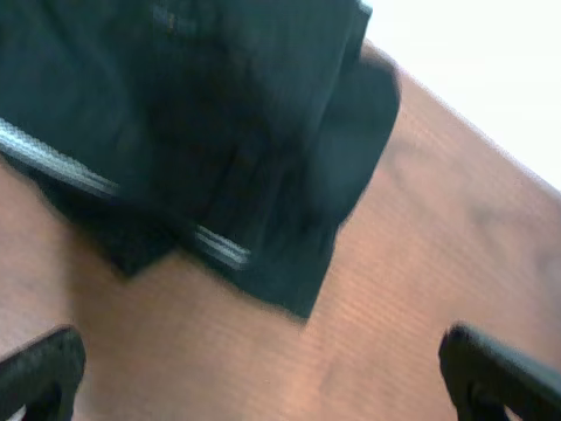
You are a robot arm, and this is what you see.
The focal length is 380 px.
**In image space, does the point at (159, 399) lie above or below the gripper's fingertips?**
The point at (159, 399) appears below the gripper's fingertips in the image.

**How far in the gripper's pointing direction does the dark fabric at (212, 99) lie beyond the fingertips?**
Something like 0.141 meters.

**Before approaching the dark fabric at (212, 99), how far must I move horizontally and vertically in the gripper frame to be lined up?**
Move 0.028 meters left and 0.036 meters up.

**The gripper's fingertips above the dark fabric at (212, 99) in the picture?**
No.

